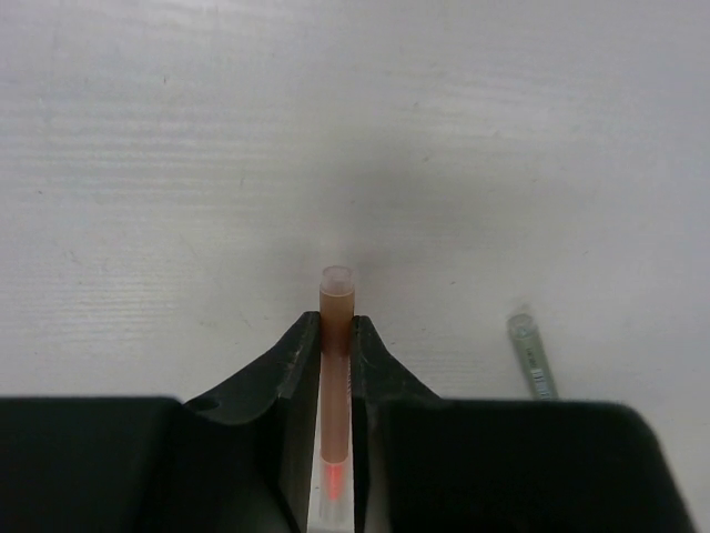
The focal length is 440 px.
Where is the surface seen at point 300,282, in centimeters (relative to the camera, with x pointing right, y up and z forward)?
(-2.0, -0.4, 17.3)

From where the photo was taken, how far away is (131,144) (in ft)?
0.476

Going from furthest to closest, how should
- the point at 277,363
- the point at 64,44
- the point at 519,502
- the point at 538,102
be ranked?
the point at 538,102
the point at 64,44
the point at 277,363
the point at 519,502

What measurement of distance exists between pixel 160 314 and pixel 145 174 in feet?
0.180

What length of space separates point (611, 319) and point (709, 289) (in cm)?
4.8

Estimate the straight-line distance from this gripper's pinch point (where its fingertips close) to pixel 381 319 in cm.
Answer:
3.9

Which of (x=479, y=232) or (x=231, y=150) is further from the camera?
(x=479, y=232)

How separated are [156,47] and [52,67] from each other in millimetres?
33

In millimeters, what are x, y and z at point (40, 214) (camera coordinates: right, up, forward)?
(-109, 20, 150)

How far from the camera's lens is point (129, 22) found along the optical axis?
132 mm

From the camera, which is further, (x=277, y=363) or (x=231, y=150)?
(x=231, y=150)

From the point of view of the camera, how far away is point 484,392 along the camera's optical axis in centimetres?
20.7

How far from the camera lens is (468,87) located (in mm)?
152

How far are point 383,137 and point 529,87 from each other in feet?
0.182

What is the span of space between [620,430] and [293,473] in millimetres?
62

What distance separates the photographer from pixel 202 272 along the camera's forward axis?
166 mm

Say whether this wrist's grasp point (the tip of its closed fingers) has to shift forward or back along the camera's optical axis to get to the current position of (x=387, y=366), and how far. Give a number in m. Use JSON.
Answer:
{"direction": "back", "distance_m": 0.054}

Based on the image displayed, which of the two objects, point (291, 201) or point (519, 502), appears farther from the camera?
point (291, 201)

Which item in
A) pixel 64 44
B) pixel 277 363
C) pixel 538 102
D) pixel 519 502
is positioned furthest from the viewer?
pixel 538 102

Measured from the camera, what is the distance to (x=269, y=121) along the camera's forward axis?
14.8cm

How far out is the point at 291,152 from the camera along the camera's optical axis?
0.501 feet

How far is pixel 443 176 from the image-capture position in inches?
6.42

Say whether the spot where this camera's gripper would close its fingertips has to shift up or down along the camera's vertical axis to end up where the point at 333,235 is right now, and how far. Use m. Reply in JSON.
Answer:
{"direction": "up", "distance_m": 0.031}

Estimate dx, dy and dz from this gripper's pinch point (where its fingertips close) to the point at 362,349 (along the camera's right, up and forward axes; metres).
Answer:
(0.008, -0.002, -0.042)

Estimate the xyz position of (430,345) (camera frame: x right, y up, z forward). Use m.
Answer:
(0.036, -0.032, 0.192)

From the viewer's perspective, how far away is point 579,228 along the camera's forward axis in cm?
17.9

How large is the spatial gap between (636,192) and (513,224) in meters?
0.053
